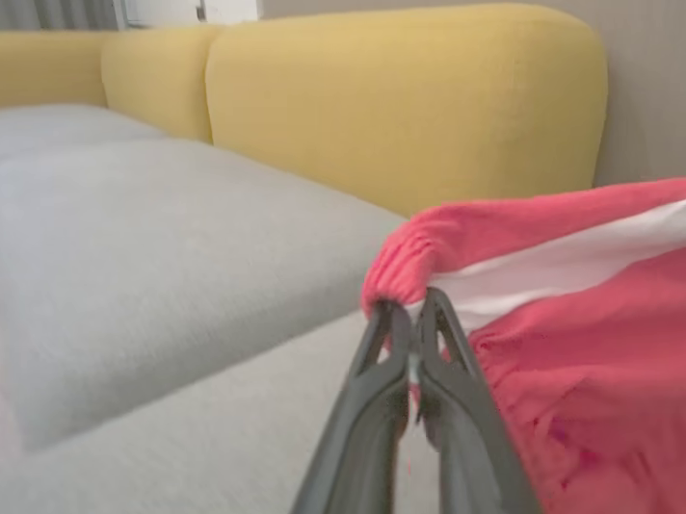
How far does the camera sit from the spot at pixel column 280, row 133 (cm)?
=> The spot at pixel column 280, row 133 has a depth from the camera of 117.9 cm.
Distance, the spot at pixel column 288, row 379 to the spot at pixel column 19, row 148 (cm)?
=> The 3D distance between the spot at pixel column 288, row 379 and the spot at pixel column 19, row 148 comes to 138.5 cm.
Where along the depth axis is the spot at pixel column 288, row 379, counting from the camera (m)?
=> The spot at pixel column 288, row 379 has a depth from the camera of 0.361 m.
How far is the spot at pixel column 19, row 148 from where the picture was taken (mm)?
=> The distance between the lens and the spot at pixel column 19, row 148 is 1397 mm.
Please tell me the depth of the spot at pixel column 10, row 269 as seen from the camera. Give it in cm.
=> The spot at pixel column 10, row 269 is at a depth of 68.3 cm.
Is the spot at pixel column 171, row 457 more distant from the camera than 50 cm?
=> No.
